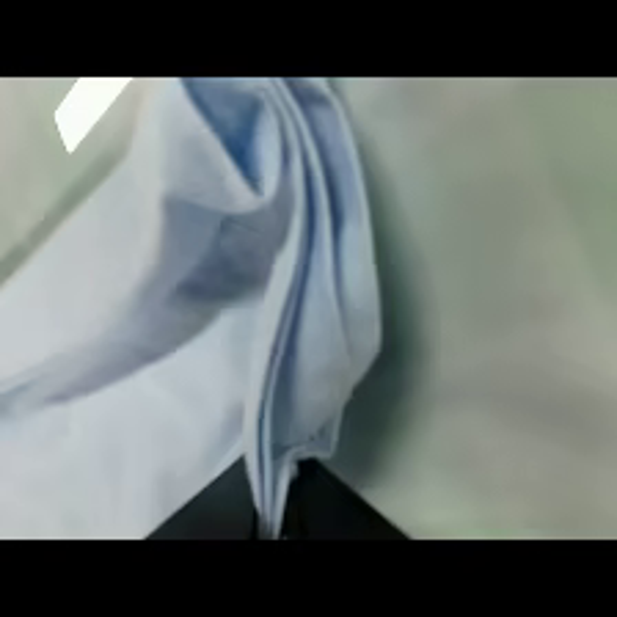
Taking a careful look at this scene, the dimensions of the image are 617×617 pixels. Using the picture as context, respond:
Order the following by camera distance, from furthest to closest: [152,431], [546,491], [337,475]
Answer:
1. [152,431]
2. [337,475]
3. [546,491]

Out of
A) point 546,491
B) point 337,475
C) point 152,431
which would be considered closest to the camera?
point 546,491

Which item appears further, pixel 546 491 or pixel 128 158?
pixel 128 158

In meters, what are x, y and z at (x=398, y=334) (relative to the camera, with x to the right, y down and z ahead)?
(0.031, -0.002, 0.149)

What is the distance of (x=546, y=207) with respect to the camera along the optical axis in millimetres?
116

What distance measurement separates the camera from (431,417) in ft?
0.486

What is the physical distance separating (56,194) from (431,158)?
153 millimetres

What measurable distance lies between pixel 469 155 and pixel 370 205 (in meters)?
0.028

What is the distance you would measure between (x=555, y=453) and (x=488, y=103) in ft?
0.232

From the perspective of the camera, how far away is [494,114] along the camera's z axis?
0.117 metres

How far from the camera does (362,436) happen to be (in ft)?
0.542

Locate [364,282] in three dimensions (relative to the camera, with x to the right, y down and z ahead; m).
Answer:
(0.023, -0.015, 0.152)

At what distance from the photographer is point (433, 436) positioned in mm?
149

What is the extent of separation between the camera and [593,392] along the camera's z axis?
0.121m

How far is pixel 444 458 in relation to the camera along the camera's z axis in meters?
0.149

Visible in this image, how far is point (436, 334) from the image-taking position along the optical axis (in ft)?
0.461

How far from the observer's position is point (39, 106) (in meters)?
0.221

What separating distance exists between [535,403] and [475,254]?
33mm

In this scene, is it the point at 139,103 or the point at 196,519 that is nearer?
the point at 196,519

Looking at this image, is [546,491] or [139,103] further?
[139,103]

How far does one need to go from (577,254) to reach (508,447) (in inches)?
1.75

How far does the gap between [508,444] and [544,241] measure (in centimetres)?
4.5

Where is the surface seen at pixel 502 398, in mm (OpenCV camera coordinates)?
(50, 12, 134)
